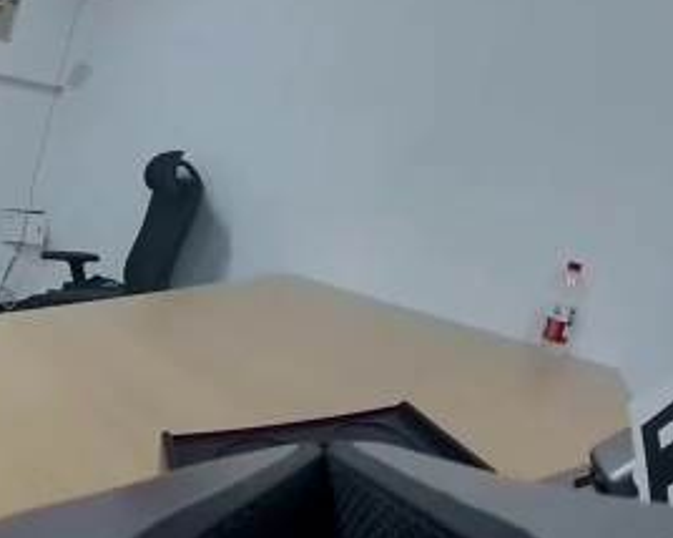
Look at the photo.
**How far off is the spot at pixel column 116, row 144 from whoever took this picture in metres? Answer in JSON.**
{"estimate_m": 1.82}

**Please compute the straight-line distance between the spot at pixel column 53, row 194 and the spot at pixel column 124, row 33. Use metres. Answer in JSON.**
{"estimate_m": 1.20}

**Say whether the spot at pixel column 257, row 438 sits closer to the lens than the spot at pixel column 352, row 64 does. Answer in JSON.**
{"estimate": true}

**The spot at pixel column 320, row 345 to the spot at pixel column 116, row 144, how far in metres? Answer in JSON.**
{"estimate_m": 1.80}

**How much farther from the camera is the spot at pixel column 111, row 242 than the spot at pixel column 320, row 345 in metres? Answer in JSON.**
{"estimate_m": 1.14}

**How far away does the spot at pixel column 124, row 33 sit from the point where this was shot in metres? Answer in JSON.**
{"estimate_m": 1.79}

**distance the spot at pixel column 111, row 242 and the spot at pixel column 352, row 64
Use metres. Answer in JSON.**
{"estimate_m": 1.54}

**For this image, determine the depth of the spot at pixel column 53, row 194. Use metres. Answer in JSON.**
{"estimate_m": 2.22}

